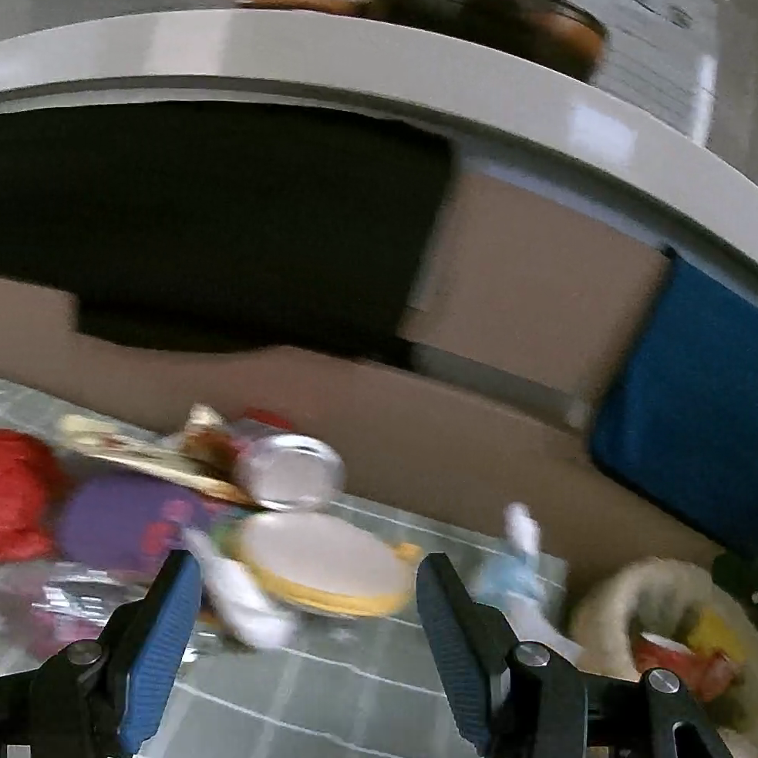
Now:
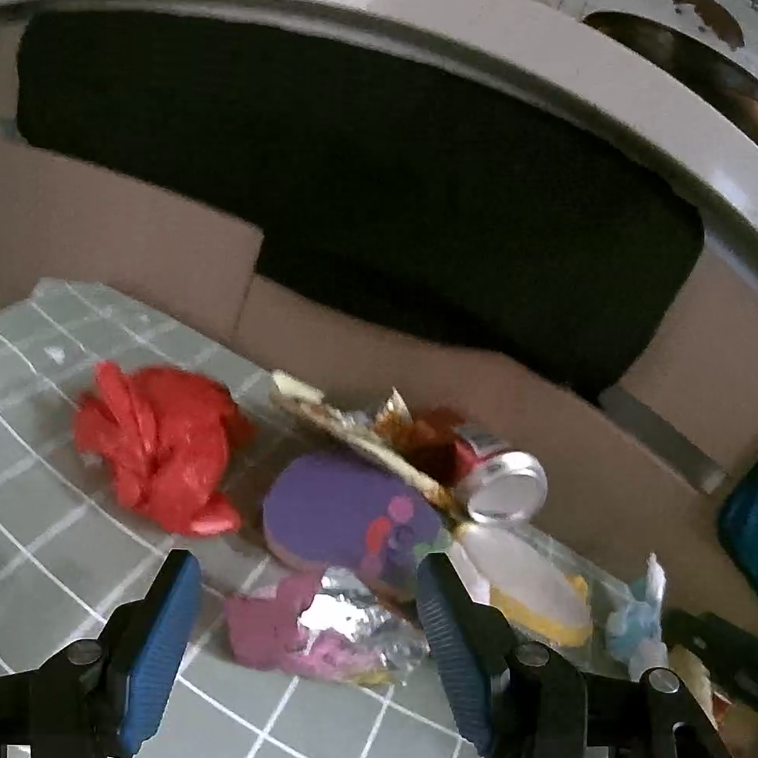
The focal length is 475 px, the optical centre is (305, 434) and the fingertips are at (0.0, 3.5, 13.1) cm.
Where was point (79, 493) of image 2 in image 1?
out of view
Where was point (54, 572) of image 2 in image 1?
out of view
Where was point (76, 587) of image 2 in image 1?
out of view
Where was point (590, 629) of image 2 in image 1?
[409, 595]
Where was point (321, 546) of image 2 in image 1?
[109, 554]
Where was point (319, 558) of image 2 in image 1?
[108, 565]
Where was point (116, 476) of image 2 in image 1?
out of view
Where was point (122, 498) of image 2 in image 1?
out of view
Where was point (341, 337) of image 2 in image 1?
[156, 369]
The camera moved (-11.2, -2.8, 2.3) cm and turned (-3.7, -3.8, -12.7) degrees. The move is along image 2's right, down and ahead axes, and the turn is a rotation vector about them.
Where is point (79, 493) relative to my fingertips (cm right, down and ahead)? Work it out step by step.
Same point in image 1: out of view, so can't triangulate
Depth by eye ≈ 23.6 cm
Right of the camera ≈ -12.3 cm
Down from the camera ≈ 3.2 cm
From the fingertips = (right, down, depth) - fingertips = (-12.3, 3.2, 23.6) - (0.0, 3.5, 13.1) = (-12.3, -0.3, 10.5) cm
If I closed now, would that point be between the fingertips? no
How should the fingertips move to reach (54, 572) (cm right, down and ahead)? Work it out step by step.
Same point in image 1: out of view, so can't triangulate
Depth by eye ≈ 19.6 cm
Right of the camera ≈ -11.9 cm
Down from the camera ≈ 6.5 cm
From the fingertips = (right, down, depth) - fingertips = (-11.9, 6.5, 19.6) - (0.0, 3.5, 13.1) = (-11.9, 3.0, 6.5) cm
If I closed now, would that point be between the fingertips? no
